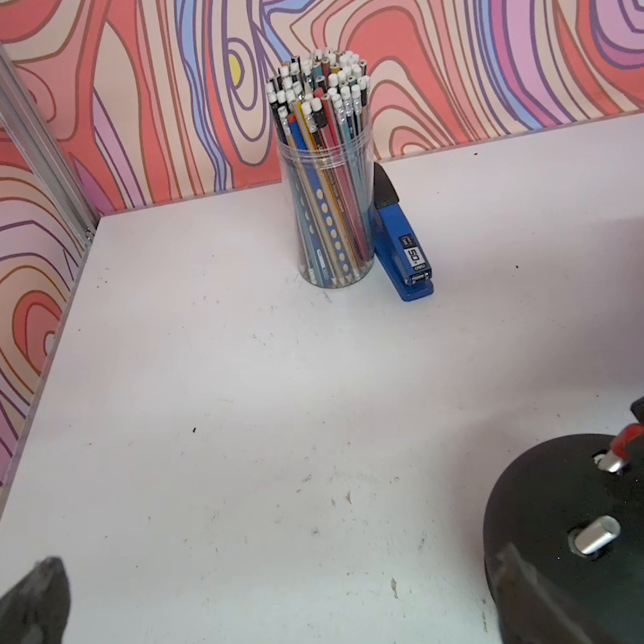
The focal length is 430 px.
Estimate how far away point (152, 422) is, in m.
0.408
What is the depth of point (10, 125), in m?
0.518
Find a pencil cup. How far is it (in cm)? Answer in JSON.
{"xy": [327, 177], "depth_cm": 36.7}
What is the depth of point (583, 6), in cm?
49.0
